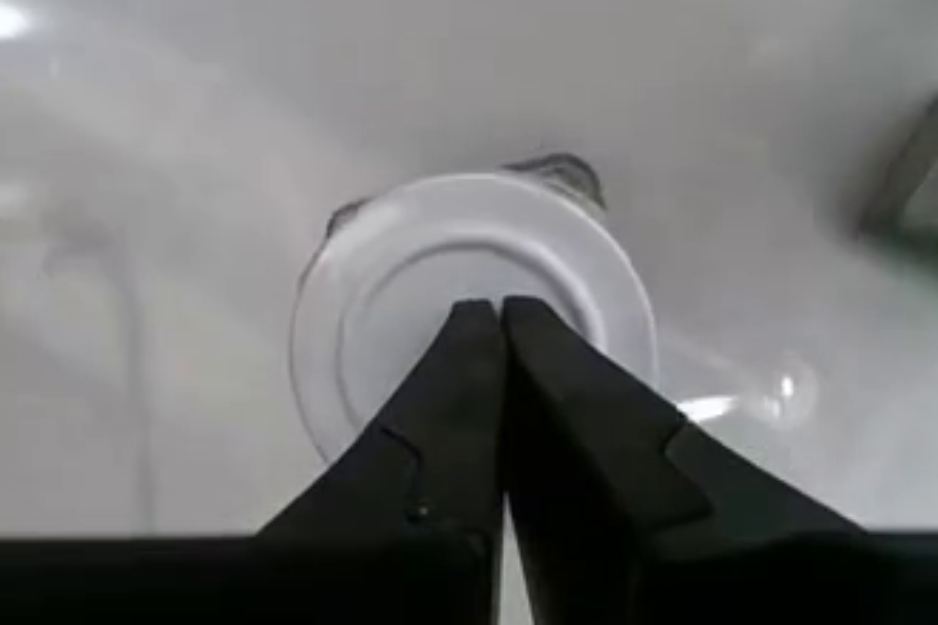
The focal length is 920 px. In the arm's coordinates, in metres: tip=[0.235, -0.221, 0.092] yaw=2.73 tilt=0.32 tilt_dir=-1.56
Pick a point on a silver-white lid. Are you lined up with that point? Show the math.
Silver-white lid: at (464, 237)
Spot straight below the gripper: (537, 246)
Gap right in the image ≈ -0.007 m
Gap up in the image ≈ 0.012 m
Image right, in the arm's axes = (cos(yaw), sin(yaw)) = (cos(2.73), sin(2.73)) = (-0.916, 0.400)
Image up, in the arm's axes = (-sin(yaw), cos(yaw)) = (-0.400, -0.916)
Move = gap right × image right + gap up × image up = -0.007 × (-0.916, 0.400) + 0.012 × (-0.400, -0.916) = (0.002, -0.014) m
Goal = tip + move = (0.235, -0.221) + (0.002, -0.014) = (0.237, -0.235) m
Length of the move = √(0.002² + (-0.014)²) = 0.014 m
Lined up (within 0.02 m)? 0.014 < 0.02, so yes
